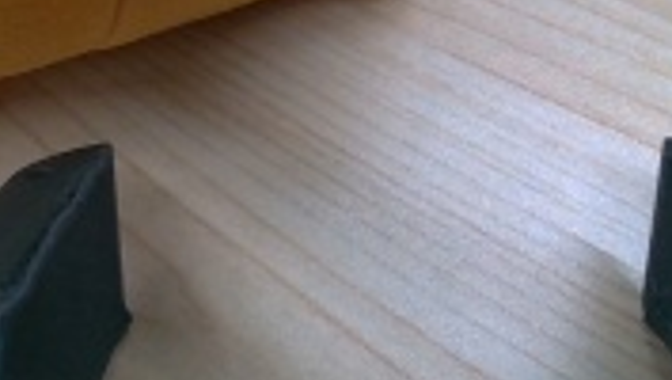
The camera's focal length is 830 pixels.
Looking through the camera, the spot at pixel (x=70, y=13) is about 9.3 centimetres away.
The distance between the lens and the spot at pixel (x=392, y=13) is 13.1 centimetres.
Measured from the camera, the farther of the spot at pixel (x=20, y=245) and the spot at pixel (x=142, y=233) is the spot at pixel (x=142, y=233).
The camera sees the spot at pixel (x=419, y=142) at a depth of 12.1 centimetres.
